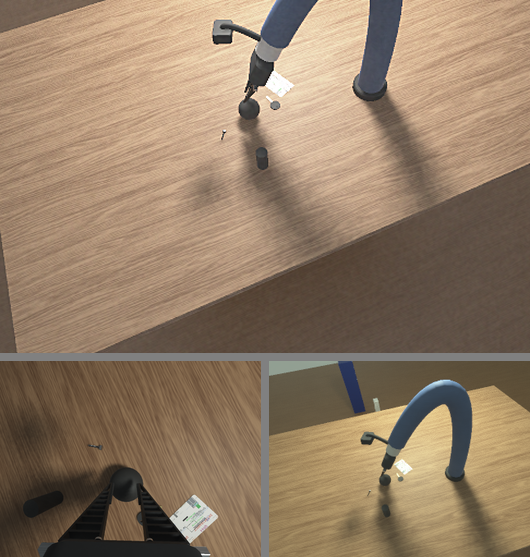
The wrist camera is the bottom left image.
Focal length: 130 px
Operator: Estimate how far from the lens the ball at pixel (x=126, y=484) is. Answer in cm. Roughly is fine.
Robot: 19 centimeters.
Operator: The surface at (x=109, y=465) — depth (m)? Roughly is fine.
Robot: That's 0.25 meters.
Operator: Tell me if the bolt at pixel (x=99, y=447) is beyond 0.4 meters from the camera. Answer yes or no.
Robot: No.
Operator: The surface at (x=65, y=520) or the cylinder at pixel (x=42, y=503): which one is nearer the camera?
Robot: The cylinder at pixel (x=42, y=503) is nearer.
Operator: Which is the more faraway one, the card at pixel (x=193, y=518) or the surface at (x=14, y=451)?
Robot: The surface at (x=14, y=451) is further away.
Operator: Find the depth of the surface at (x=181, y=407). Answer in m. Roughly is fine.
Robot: About 0.24 meters.
